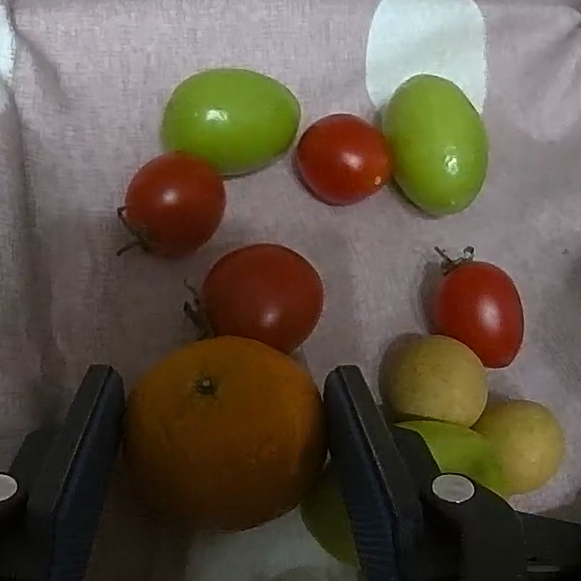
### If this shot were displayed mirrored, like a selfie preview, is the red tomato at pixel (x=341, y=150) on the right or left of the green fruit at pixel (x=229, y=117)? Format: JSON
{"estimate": "left"}

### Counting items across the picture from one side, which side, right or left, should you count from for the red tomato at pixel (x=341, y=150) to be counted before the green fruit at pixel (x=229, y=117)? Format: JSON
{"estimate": "right"}

